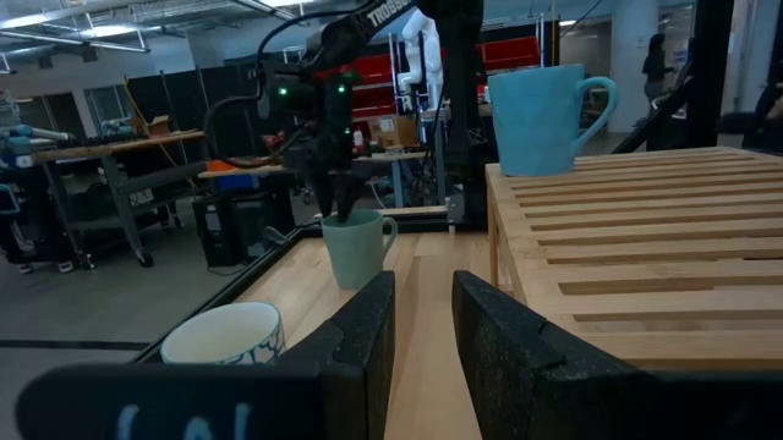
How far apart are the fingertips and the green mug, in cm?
45 cm

